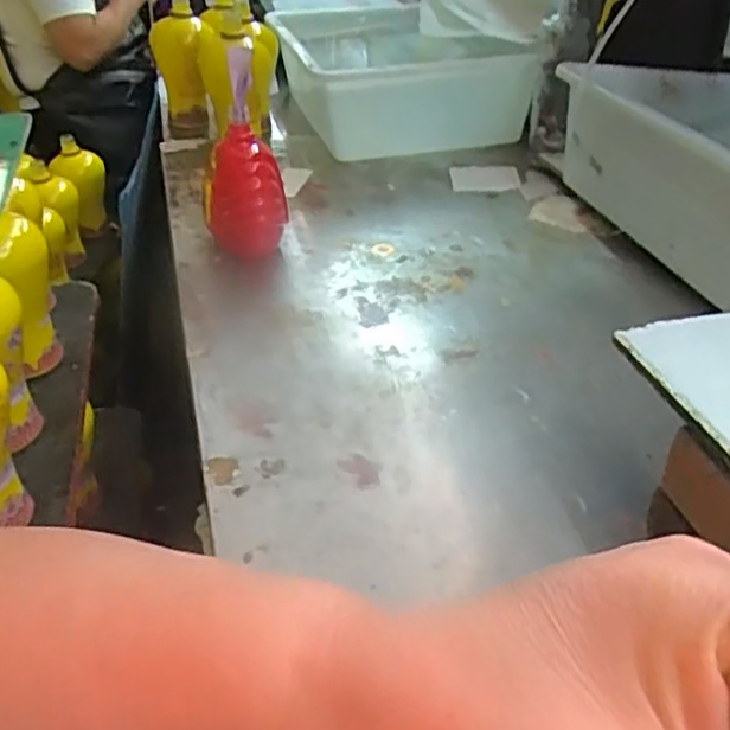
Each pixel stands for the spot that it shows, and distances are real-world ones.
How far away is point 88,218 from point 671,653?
63.63 inches

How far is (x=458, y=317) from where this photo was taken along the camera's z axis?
798 mm

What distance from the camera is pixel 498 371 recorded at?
0.709 metres

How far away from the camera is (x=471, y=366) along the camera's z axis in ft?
2.376

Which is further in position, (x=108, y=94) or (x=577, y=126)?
(x=108, y=94)

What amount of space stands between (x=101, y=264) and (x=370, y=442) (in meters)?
1.169

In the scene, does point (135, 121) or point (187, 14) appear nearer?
point (187, 14)

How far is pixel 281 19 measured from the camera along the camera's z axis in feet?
4.463

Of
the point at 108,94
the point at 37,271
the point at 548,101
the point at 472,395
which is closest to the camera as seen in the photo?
the point at 472,395

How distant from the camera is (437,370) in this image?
0.721 meters

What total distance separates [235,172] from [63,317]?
0.968 ft

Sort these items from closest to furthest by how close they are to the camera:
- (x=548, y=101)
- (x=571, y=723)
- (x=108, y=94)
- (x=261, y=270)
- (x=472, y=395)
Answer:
1. (x=571, y=723)
2. (x=472, y=395)
3. (x=261, y=270)
4. (x=548, y=101)
5. (x=108, y=94)

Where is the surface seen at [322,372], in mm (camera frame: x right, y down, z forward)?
(-40, 7, 712)

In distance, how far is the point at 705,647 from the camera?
146 millimetres

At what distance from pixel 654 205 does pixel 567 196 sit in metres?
0.218

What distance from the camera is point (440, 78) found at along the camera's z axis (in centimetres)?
109.0

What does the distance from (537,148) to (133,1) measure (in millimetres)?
912

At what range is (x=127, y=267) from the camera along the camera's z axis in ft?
5.339

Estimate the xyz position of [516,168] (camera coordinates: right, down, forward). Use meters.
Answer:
(0.234, -0.304, 1.146)

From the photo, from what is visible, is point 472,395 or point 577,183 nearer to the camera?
point 472,395

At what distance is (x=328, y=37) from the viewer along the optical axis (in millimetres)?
1472

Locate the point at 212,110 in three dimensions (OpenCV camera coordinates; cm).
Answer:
(-26.8, -44.8, 130.5)

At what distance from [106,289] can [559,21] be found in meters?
1.082
